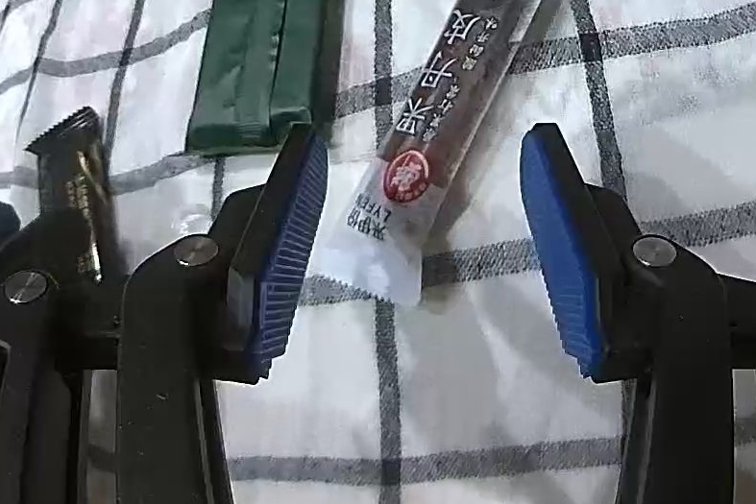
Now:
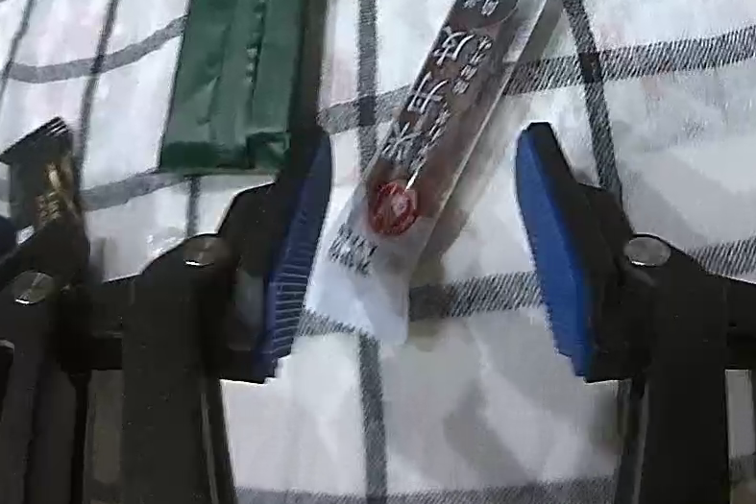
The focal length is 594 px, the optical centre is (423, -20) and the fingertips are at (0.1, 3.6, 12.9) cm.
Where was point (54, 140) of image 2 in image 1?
[81, 130]
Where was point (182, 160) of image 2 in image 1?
[208, 142]
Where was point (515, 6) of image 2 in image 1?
out of view
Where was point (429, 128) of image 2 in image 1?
[440, 101]
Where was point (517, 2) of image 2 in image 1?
out of view
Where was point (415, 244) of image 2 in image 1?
[427, 212]
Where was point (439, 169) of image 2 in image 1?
[449, 142]
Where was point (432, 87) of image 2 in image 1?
[443, 65]
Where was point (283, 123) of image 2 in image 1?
[305, 103]
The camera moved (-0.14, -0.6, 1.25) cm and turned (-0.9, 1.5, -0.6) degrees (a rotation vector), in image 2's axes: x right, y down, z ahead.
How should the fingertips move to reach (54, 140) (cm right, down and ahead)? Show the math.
Same point in image 1: (81, 130)
Lens distortion: too large to triangulate
Depth ~ 17.9 cm
Right of the camera ~ -13.3 cm
Down from the camera ~ 5.8 cm
Offset = (right, down, depth) - fingertips = (-13.3, 5.8, 17.9) - (0.1, 3.6, 12.9) = (-13.4, 2.2, 5.0) cm
Is that point where the fingertips would close? no
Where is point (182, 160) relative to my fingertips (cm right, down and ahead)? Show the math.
Same point in image 1: (208, 142)
Lens distortion: too large to triangulate
Depth ~ 16.0 cm
Right of the camera ~ -7.2 cm
Down from the camera ~ 5.4 cm
Offset = (right, down, depth) - fingertips = (-7.2, 5.4, 16.0) - (0.1, 3.6, 12.9) = (-7.3, 1.8, 3.1) cm
Is that point where the fingertips would close? no
